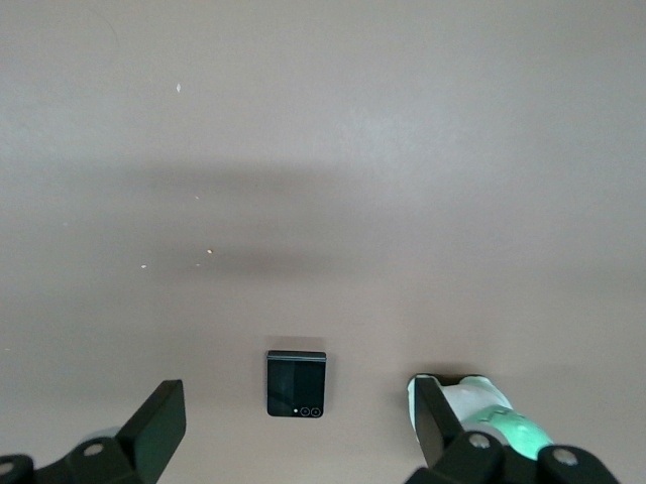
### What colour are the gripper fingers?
The gripper fingers are black.

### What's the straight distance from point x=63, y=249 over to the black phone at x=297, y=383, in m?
~0.318 m

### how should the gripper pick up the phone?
Gently, by its side edges.

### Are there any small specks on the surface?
Yes, a few tiny specks are scattered on it.

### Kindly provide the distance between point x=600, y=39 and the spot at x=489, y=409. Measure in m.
0.399 m

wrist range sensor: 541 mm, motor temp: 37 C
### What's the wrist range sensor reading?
The wrist range sensor reads 541 mm.

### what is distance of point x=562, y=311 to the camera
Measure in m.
Estimated at 0.473 m.

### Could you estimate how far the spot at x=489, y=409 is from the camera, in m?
Estimated at 0.365 m.

